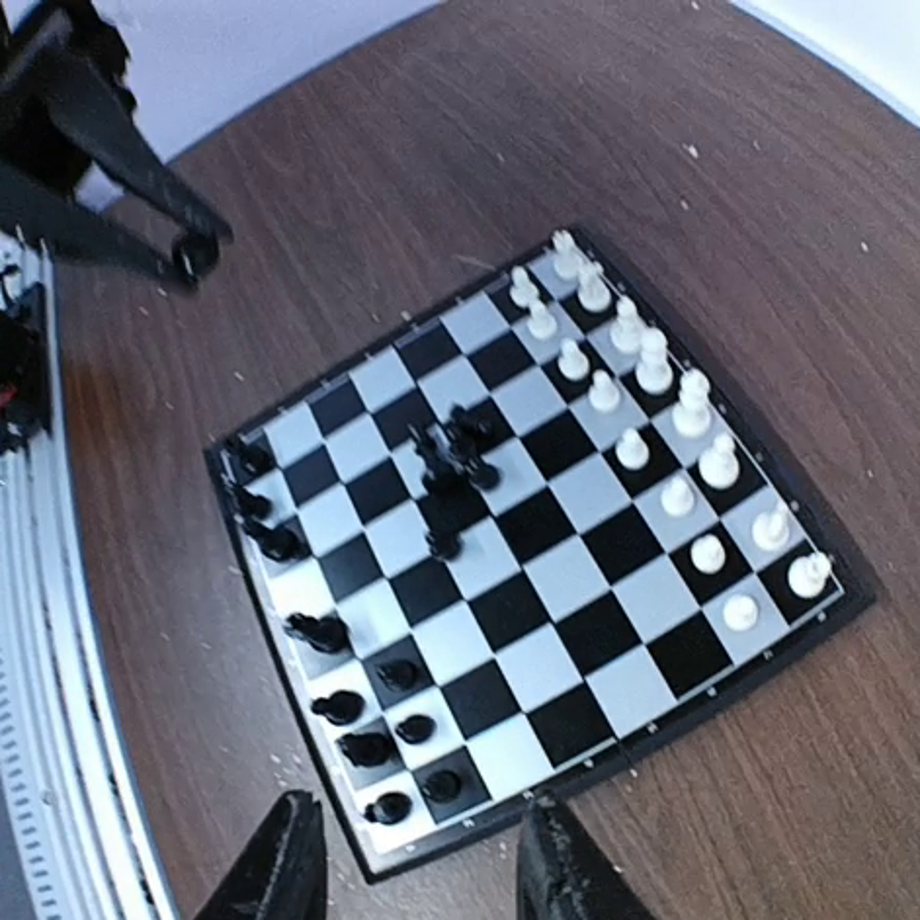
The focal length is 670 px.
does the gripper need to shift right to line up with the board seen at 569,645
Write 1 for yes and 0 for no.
1
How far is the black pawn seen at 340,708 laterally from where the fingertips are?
Left 0.035 m.
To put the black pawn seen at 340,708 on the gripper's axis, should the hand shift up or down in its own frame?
Down.
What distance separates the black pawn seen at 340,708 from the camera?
0.311 m.
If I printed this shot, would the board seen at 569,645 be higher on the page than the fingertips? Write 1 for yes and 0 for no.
1.
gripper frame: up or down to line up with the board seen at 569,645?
Down.
